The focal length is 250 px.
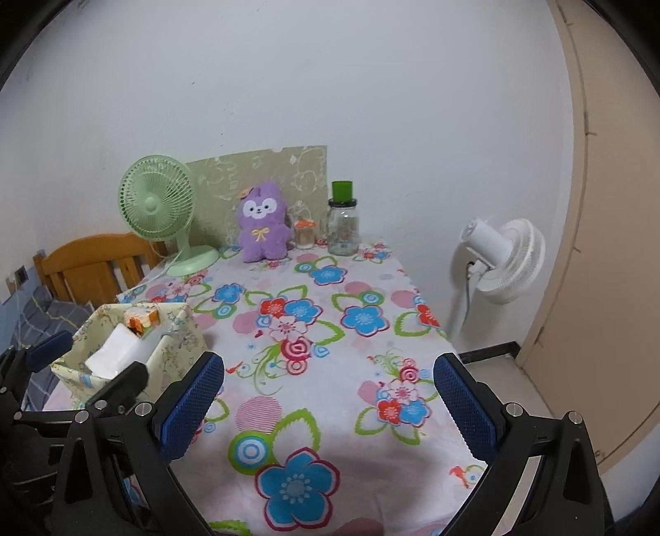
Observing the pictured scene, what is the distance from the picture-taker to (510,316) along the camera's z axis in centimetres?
101.3

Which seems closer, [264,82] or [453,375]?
[453,375]

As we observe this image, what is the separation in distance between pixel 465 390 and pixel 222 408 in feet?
0.95

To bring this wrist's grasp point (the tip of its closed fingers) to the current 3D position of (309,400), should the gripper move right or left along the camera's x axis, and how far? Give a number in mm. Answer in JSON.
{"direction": "left", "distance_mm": 23}

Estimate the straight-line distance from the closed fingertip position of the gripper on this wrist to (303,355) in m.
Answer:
0.23

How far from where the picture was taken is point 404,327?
0.40 meters

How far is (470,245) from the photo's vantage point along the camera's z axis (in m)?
0.66

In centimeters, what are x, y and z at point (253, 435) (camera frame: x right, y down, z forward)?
(-8.4, 17.3, 24.1)

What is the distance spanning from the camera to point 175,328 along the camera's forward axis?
0.26 m

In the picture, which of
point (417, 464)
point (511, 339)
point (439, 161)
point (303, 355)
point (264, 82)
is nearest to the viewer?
point (417, 464)

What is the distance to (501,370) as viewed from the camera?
1.09 metres

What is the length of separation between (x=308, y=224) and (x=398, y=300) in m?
0.31

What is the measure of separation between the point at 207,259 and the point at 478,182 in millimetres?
883

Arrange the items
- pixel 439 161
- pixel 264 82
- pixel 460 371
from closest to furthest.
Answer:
1. pixel 460 371
2. pixel 264 82
3. pixel 439 161

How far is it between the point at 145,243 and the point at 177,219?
30.3 centimetres

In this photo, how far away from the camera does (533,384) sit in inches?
37.23

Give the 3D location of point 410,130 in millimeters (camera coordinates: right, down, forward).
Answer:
(243, -447, 620)

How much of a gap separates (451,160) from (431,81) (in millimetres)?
265

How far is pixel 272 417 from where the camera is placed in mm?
263

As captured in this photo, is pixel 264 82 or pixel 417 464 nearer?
pixel 417 464

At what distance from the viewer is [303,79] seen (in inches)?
21.04

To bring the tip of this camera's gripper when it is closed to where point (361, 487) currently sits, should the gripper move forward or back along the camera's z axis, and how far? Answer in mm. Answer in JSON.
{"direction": "forward", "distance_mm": 56}

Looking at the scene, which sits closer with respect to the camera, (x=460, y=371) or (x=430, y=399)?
(x=460, y=371)

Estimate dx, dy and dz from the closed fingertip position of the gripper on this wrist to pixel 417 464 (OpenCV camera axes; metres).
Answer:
(0.091, 0.151, 0.071)

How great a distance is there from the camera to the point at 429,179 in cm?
69.8

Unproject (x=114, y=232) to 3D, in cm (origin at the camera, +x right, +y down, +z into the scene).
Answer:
(-77.9, -18.4, 67.3)

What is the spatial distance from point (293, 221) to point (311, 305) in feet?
1.19
